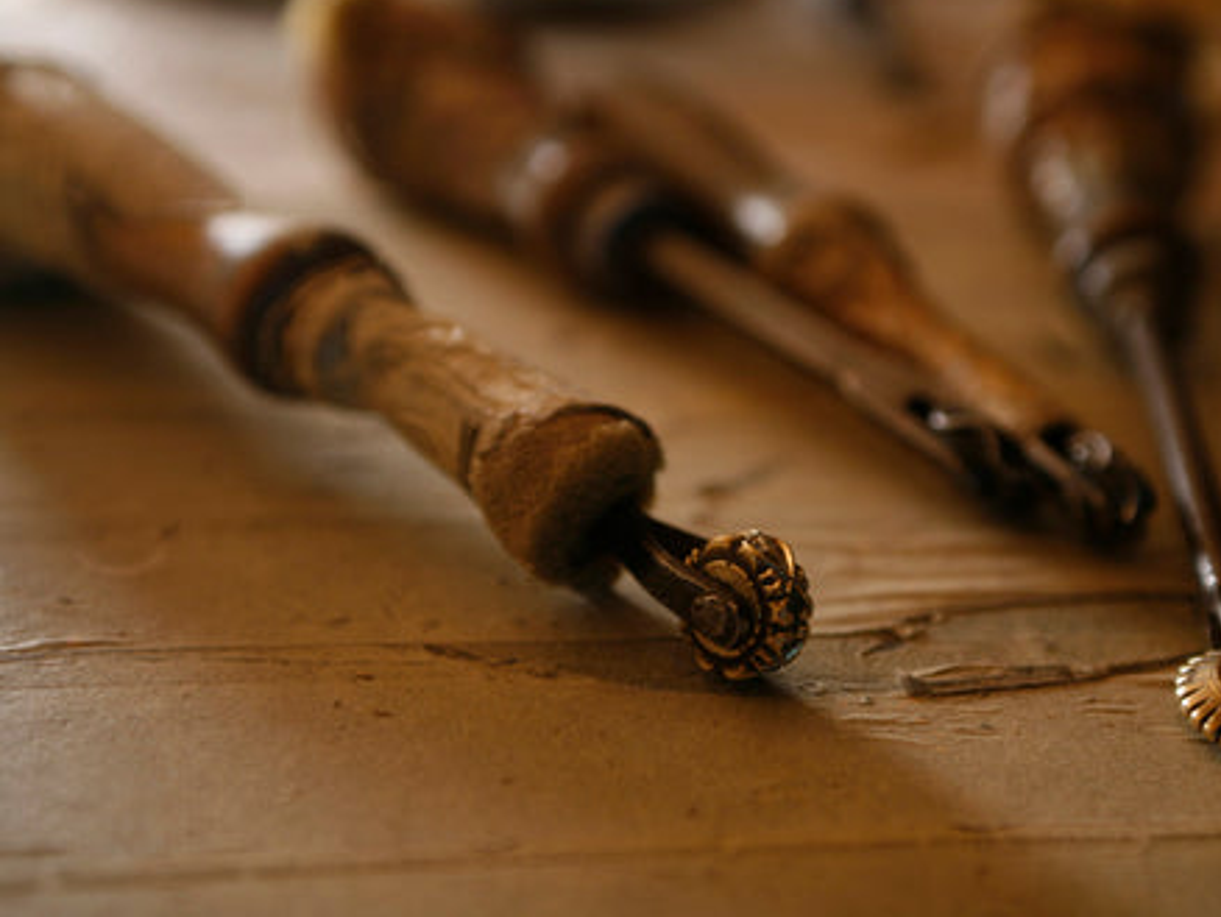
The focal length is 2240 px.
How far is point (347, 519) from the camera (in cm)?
25.6
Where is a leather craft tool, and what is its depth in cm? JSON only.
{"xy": [692, 229], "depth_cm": 31.0}
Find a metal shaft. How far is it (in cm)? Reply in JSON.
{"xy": [1202, 511], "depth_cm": 25.0}
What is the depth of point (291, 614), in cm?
24.0
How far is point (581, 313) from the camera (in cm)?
30.5
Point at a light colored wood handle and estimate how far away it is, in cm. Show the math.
Pixel: (812, 246)
Edges: (606, 90), (1046, 425)
Size in the image = sqrt((1046 - 606)**2 + (425 - 90)**2) = 553 px
True size ~ 7.2 cm
Distance = focal length * true size / size in the image = 2240 * 7.2 / 553 = 29.2 cm
